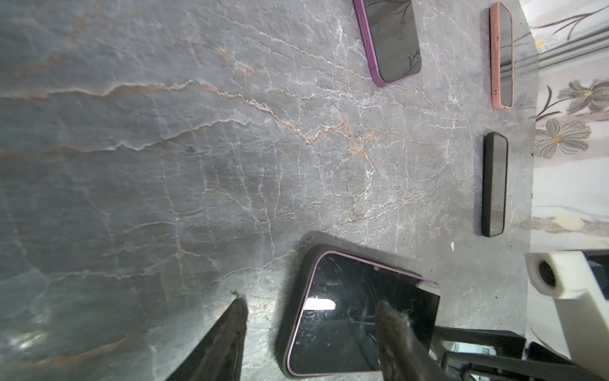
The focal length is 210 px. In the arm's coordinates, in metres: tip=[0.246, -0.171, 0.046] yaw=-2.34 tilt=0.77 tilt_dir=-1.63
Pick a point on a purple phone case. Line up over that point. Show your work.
Purple phone case: pixel (362, 23)
Where the gripper would land: (270, 280)
Offset right in the picture: about 0.073 m
Offset up in the picture: about 0.169 m
Picture right, in the arm's axes = (cos(yaw), sin(yaw)) = (cos(-2.34), sin(-2.34)) = (-0.696, -0.718)
Picture up, in the arm's axes = (-sin(yaw), cos(yaw)) = (0.718, -0.696)
Move = offset right * picture right + offset up * picture up = 0.073 * (-0.696, -0.718) + 0.169 * (0.718, -0.696) = (0.071, -0.170) m
Goal = tip + move = (0.246, -0.171) + (0.071, -0.170) = (0.317, -0.341) m
Length of the move = sqrt(0.071^2 + (-0.170)^2) = 0.184 m
Lined up before the move (within 0.02 m)? 0.184 >= 0.02, so no
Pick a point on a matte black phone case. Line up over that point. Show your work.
Matte black phone case: pixel (487, 177)
Where the gripper would land: (270, 280)
Offset right in the picture: about 0.345 m
Offset up in the picture: about 0.065 m
Picture right, in the arm's axes = (cos(yaw), sin(yaw)) = (cos(-2.34), sin(-2.34)) = (-0.696, -0.718)
Picture up, in the arm's axes = (-sin(yaw), cos(yaw)) = (0.718, -0.696)
Move = offset right * picture right + offset up * picture up = 0.345 * (-0.696, -0.718) + 0.065 * (0.718, -0.696) = (-0.193, -0.293) m
Goal = tip + move = (0.246, -0.171) + (-0.193, -0.293) = (0.053, -0.464) m
Length of the move = sqrt((-0.193)^2 + (-0.293)^2) = 0.351 m
Lined up before the move (within 0.02 m)? 0.351 >= 0.02, so no
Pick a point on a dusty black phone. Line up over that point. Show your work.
Dusty black phone: pixel (495, 142)
Where the gripper would land: (270, 280)
Offset right in the picture: about 0.358 m
Offset up in the picture: about 0.115 m
Picture right, in the arm's axes = (cos(yaw), sin(yaw)) = (cos(-2.34), sin(-2.34)) = (-0.696, -0.718)
Picture up, in the arm's axes = (-sin(yaw), cos(yaw)) = (0.718, -0.696)
Move = offset right * picture right + offset up * picture up = 0.358 * (-0.696, -0.718) + 0.115 * (0.718, -0.696) = (-0.167, -0.337) m
Goal = tip + move = (0.246, -0.171) + (-0.167, -0.337) = (0.079, -0.508) m
Length of the move = sqrt((-0.167)^2 + (-0.337)^2) = 0.376 m
Lined up before the move (within 0.02 m)? 0.376 >= 0.02, so no
